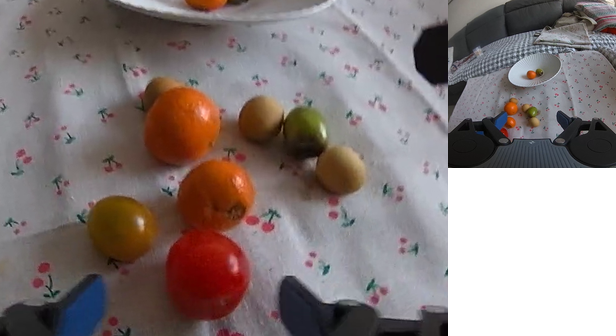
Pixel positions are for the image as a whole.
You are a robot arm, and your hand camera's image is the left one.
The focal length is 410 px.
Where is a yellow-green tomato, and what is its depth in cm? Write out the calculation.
Location: (122, 227)
Edges: (96, 203), (145, 252)
Size in pixels = √((145 - 96)² + (252 - 203)²) = 69 px
True size ≈ 3.1 cm
Depth = focal length · true size / size in pixels = 410 · 3.1 / 69 = 18.4 cm
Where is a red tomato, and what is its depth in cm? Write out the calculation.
Location: (207, 275)
Edges: (165, 275), (250, 275)
Size in pixels = 250 - 165 = 85 px
True size ≈ 3.2 cm
Depth = focal length · true size / size in pixels = 410 · 3.2 / 85 = 15.4 cm
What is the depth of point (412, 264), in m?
0.189
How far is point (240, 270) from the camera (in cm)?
14.8
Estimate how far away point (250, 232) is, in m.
0.202
